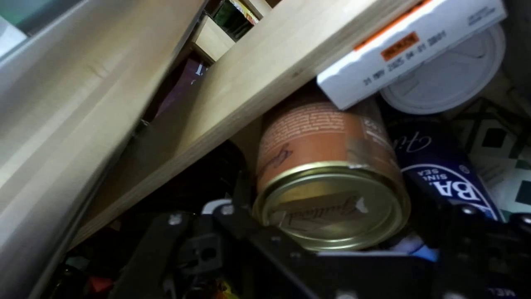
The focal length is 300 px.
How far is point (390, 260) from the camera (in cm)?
9.3
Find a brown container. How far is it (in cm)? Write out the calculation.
Location: (307, 137)
Edges: (256, 164), (401, 175)
Apparent span = √((401 - 256)² + (175 - 164)²) = 145 px
True span ≈ 6.8 cm
Distance from the camera = focal length × true span / apparent span = 300 × 6.8 / 145 = 14.1 cm
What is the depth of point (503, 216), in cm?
18.7
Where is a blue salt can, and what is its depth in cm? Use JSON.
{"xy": [444, 162], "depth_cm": 18.3}
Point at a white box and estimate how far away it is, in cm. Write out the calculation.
Location: (410, 50)
Edges: (398, 22), (421, 63)
Apparent span = √((421 - 398)² + (63 - 22)²) = 47 px
True span ≈ 2.0 cm
Distance from the camera = focal length × true span / apparent span = 300 × 2.0 / 47 = 12.8 cm
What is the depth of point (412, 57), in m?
0.128
